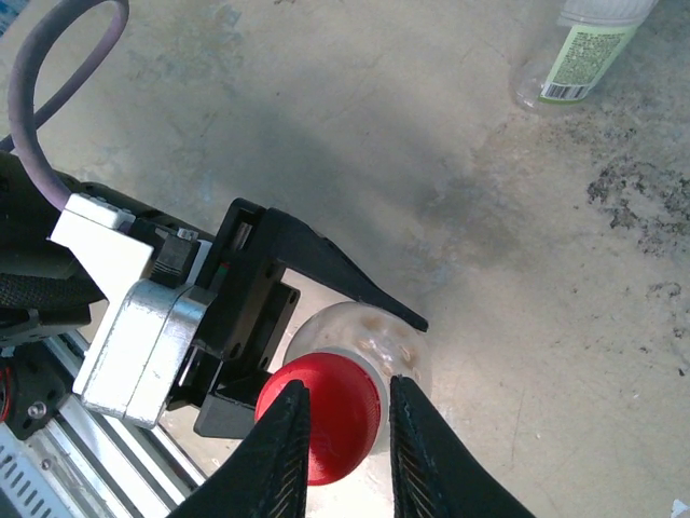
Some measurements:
Taken left-right from the claw, the red cap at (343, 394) is located 0.002 m to the left.
With the gripper as reference, the green-white label sits to the right.
The approach depth from the fingertips to the green-white label is about 0.207 m.
